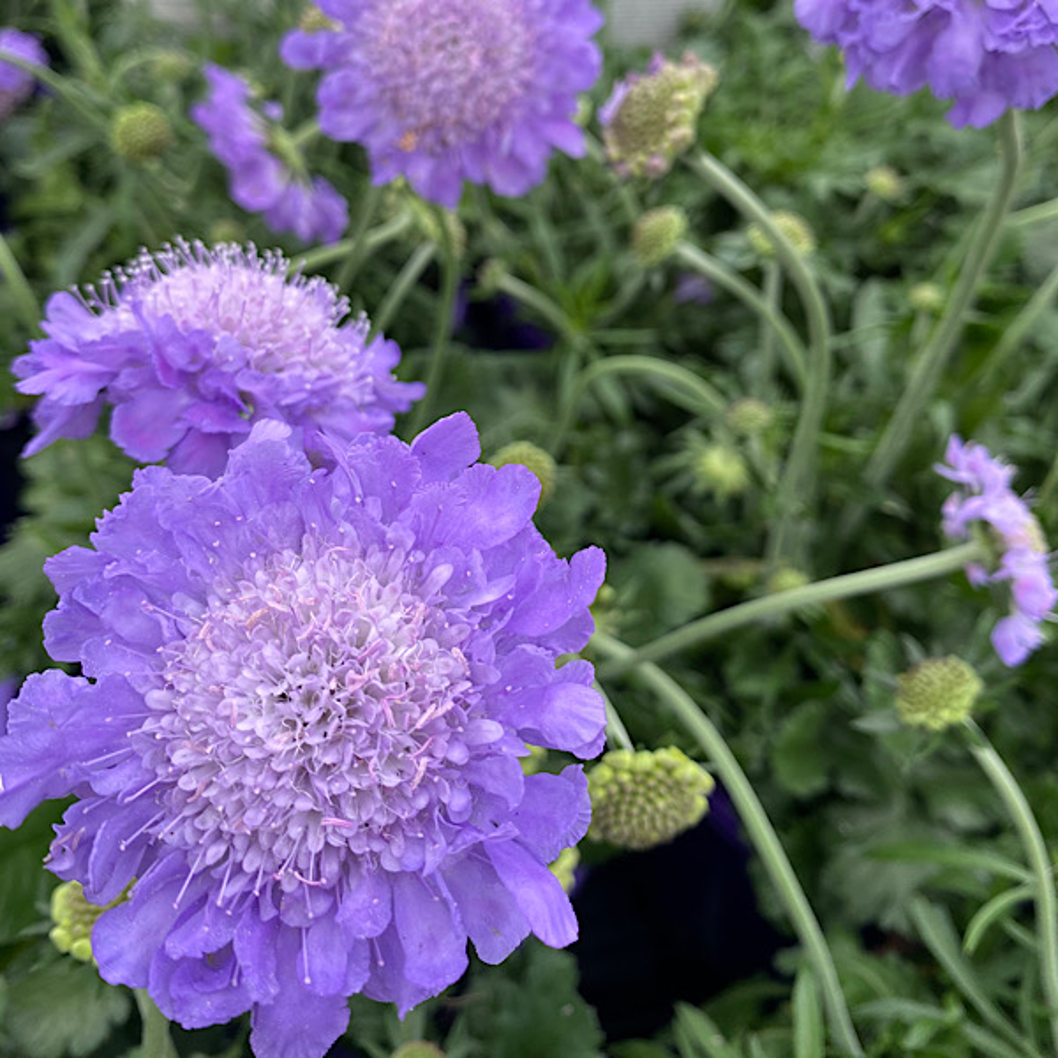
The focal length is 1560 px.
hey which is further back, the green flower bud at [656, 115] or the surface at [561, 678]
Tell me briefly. Farther: the green flower bud at [656, 115]
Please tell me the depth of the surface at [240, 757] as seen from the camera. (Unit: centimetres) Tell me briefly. Looks like 15.1 centimeters.
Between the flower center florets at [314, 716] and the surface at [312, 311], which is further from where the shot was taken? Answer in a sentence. The surface at [312, 311] lies farther out.
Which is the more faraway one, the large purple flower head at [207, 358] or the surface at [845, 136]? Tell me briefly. Farther: the surface at [845, 136]
